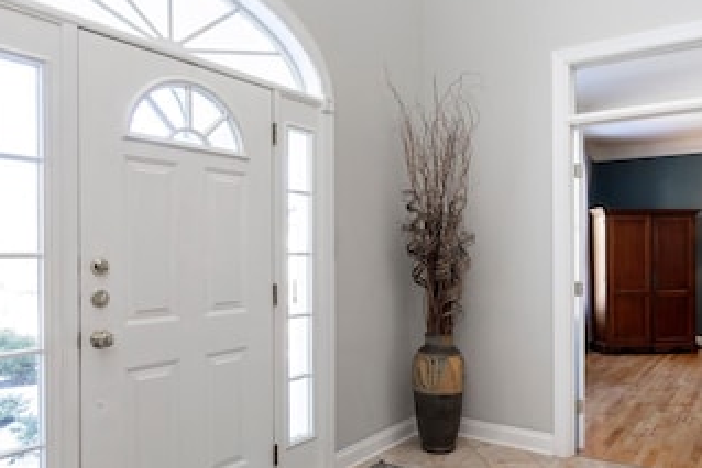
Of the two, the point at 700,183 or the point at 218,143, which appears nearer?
the point at 218,143

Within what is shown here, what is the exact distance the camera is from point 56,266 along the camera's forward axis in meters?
2.09

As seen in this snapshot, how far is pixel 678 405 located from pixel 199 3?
167 inches

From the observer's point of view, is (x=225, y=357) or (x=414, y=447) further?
(x=414, y=447)

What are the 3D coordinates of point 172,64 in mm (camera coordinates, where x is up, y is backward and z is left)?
(666, -2450, 671)

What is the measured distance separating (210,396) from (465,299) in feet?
5.58

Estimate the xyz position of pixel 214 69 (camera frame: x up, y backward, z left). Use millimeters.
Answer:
(695, -2588, 541)

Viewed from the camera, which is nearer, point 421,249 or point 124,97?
point 124,97

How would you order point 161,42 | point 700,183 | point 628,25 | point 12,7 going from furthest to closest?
point 700,183
point 628,25
point 161,42
point 12,7

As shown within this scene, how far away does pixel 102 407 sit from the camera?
2.17 m

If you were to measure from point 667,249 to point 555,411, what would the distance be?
14.1ft

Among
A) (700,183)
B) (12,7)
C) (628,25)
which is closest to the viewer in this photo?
(12,7)

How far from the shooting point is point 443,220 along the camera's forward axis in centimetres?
330

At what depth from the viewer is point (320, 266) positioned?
3026 millimetres

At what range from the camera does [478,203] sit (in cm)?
346

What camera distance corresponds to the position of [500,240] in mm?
3366

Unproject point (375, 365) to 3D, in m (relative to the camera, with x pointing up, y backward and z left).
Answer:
(-0.81, -3.34, -0.18)

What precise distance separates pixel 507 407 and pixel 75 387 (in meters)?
2.34

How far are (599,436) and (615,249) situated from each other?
3.56m

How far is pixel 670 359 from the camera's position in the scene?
582 cm

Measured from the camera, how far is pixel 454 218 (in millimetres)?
3305

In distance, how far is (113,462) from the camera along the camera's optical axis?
7.15 ft

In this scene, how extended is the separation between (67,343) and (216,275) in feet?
2.09
